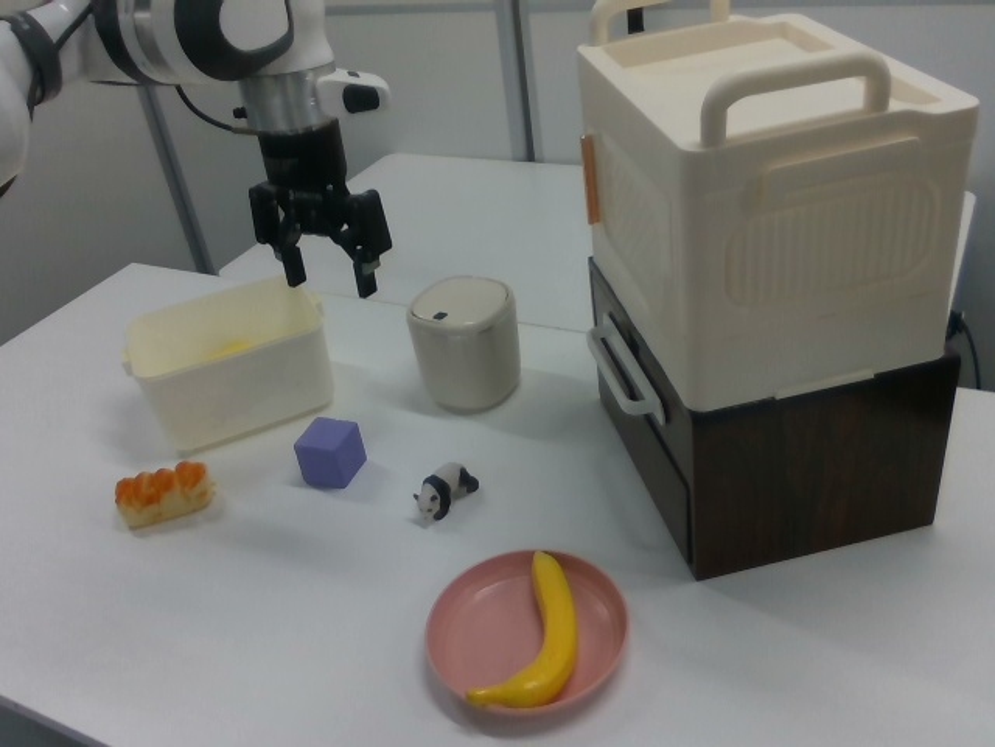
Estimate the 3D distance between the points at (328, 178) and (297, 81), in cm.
9.1
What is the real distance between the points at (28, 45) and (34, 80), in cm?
2.4
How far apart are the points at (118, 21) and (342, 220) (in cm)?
25.6
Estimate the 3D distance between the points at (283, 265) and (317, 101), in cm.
18.7
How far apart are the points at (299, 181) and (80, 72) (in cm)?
19.5
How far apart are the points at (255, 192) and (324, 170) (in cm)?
9.9
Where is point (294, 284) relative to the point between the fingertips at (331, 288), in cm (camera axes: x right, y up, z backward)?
-4.0, 0.6, -1.4
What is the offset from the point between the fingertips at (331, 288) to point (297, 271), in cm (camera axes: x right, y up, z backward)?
-3.7, 1.9, -1.5
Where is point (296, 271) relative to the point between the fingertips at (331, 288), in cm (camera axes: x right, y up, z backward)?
-3.9, 1.9, -1.3
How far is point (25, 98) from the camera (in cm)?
59.9
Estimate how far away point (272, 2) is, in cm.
74.5
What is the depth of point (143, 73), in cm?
76.0
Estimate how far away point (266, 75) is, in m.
0.804
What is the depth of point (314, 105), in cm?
82.5
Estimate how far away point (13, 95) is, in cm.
58.2
